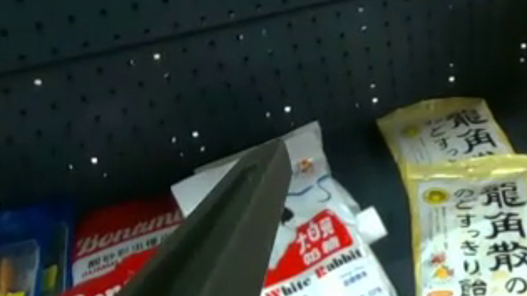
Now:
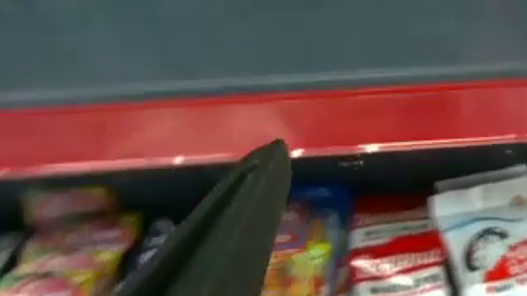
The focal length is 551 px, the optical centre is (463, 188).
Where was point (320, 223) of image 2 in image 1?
[8, 265]
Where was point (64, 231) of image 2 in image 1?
out of view
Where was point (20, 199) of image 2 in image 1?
out of view
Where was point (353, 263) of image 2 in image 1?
out of view
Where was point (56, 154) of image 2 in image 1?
out of view
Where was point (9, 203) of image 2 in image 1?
out of view
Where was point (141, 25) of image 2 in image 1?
out of view
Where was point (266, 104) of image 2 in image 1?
out of view
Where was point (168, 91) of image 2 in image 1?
out of view
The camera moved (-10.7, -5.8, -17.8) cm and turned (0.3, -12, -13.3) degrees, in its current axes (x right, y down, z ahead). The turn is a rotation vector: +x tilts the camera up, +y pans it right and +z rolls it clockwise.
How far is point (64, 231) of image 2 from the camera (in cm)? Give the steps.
Match in image 1: out of view, so can't triangulate
Depth ≈ 74.1 cm
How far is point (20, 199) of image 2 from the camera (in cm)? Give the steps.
Match in image 1: out of view, so can't triangulate
Depth ≈ 76.0 cm
